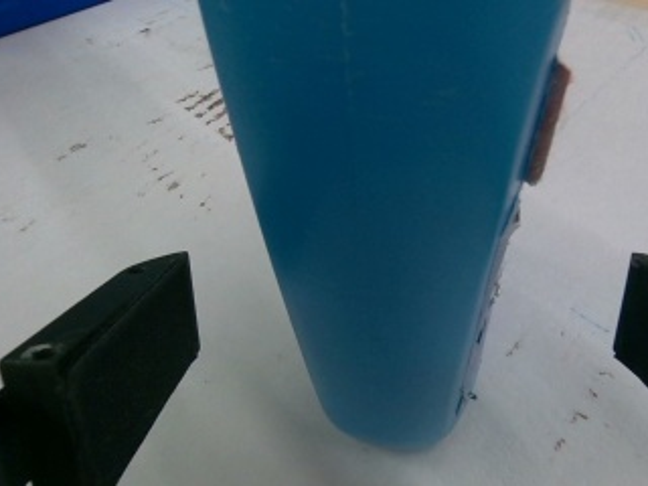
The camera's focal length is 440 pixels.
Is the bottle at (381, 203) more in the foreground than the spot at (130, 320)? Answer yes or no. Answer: yes
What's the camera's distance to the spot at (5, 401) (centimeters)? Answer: approximately 6.1 cm
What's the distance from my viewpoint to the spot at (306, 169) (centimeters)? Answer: approximately 4.6 cm
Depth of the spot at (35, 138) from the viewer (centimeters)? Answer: approximately 26.8 cm
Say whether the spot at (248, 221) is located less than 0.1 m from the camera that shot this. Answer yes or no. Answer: no
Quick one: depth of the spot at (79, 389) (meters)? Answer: approximately 0.061 m
